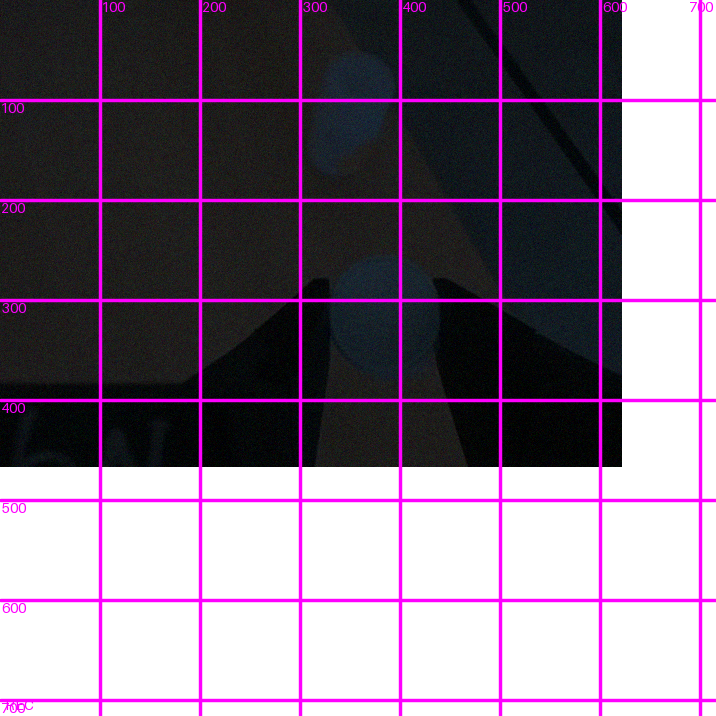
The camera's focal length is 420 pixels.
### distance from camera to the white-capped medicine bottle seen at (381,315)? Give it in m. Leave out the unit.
0.09

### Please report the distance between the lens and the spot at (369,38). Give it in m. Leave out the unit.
1.60

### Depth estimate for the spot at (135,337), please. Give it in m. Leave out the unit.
0.19

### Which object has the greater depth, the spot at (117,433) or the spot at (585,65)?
spot at (585,65)

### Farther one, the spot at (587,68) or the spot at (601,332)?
spot at (587,68)

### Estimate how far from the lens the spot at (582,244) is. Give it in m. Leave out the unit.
1.38

